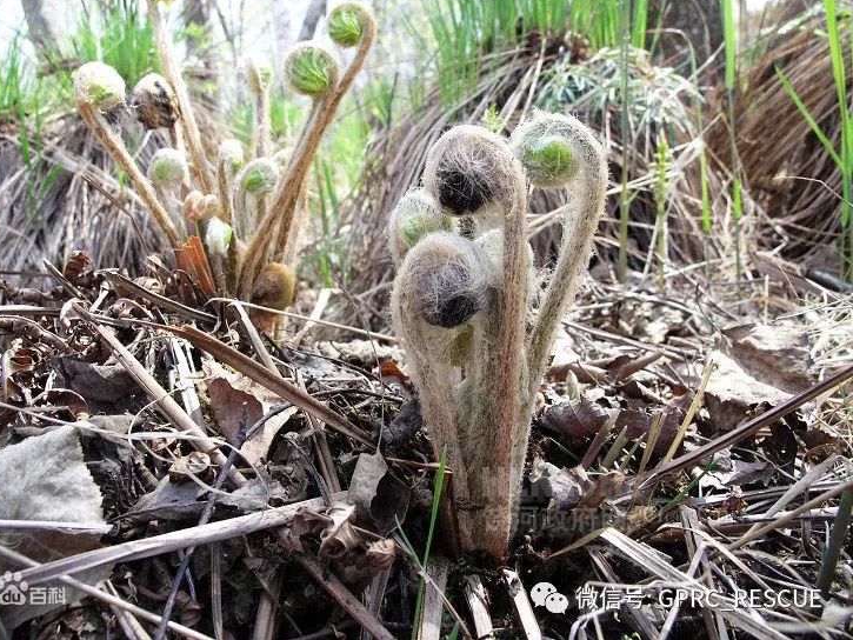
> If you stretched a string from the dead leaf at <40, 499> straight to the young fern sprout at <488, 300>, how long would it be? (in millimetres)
153 mm.
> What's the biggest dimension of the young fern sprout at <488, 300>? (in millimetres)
137 mm.
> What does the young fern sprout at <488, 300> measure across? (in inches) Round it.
2 in.
